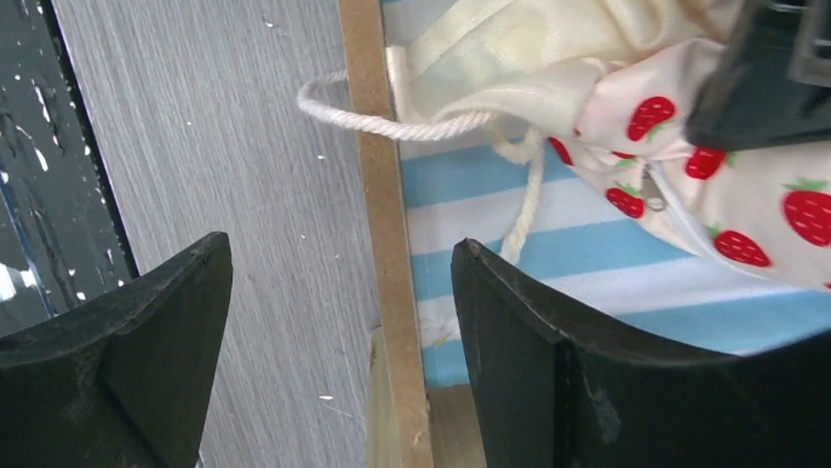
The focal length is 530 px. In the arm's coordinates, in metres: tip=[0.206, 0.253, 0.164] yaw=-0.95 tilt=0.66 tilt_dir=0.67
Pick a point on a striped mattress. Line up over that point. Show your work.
Striped mattress: at (726, 310)
Spot straight below the gripper: (355, 159)
Offset right in the image: about 0.152 m
Offset up in the image: about -0.045 m
Image right, in the arm's axes = (cos(yaw), sin(yaw)) = (cos(-0.95), sin(-0.95)) = (0.582, -0.813)
Image up, in the arm's axes = (-sin(yaw), cos(yaw)) = (0.813, 0.582)
Move = offset right * image right + offset up * image up = 0.152 * (0.582, -0.813) + (-0.045) * (0.813, 0.582) = (0.052, -0.150) m
New position = tip + move = (0.206, 0.253) + (0.052, -0.150) = (0.258, 0.103) m
Distance to move = sqrt(0.052^2 + (-0.150)^2) = 0.159 m
Lined up before moving (within 0.02 m)? 0.159 >= 0.02, so no
